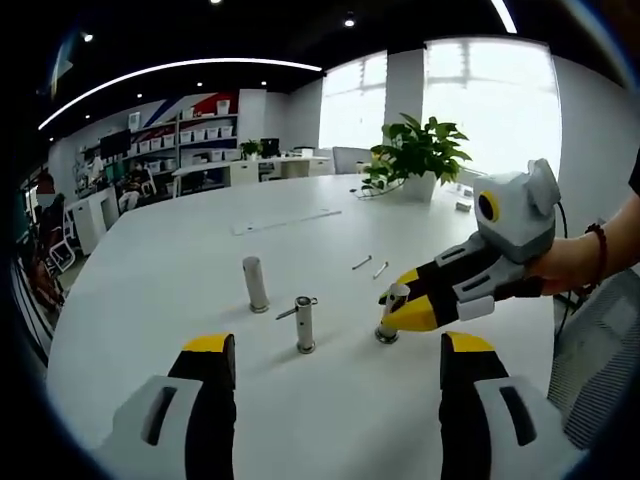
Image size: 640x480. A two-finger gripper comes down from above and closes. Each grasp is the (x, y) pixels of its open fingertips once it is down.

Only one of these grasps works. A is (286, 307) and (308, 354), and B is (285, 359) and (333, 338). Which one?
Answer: A

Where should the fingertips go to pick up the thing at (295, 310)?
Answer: [[286, 307], [318, 351]]

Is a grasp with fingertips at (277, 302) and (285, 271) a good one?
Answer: No

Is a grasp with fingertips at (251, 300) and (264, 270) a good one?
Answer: Yes

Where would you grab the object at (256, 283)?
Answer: [[238, 287], [272, 281]]

